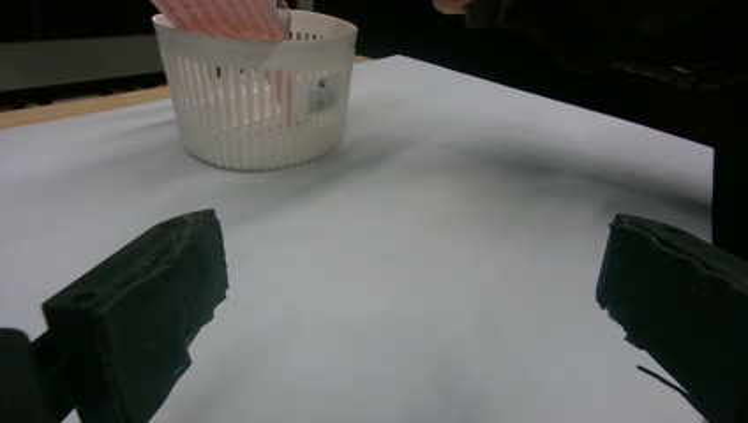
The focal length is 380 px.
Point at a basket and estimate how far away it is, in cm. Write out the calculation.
Location: (256, 97)
Edge pixels: (172, 93), (348, 88)
Span in pixels = sqrt((348 - 172)**2 + (93 - 88)**2) = 176 px
True span ~ 13.6 cm
Depth = focal length * true span / span in pixels = 380 * 13.6 / 176 = 29.4 cm
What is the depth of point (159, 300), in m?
0.06
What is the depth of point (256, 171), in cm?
31.0
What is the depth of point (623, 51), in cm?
28.0
